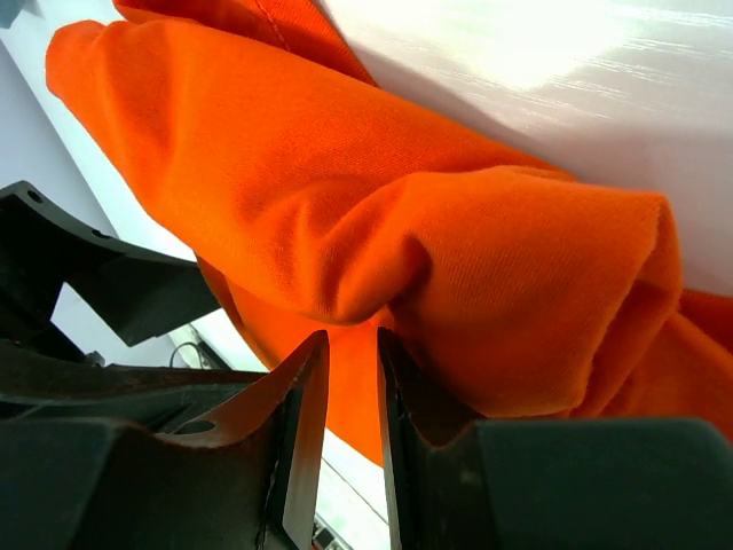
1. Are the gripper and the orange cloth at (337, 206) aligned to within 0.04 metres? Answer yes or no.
No.
